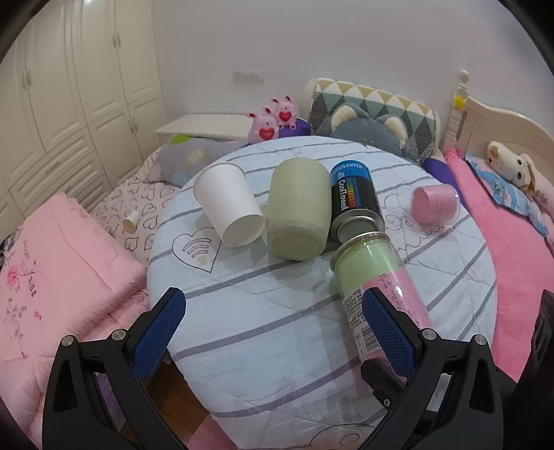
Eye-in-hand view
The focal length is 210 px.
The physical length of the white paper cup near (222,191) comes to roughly 10.5 cm.
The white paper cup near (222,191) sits 22.9 cm from the camera.
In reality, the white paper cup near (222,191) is 5.7 cm wide.
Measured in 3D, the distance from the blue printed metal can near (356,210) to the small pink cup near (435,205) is 14.9 cm.
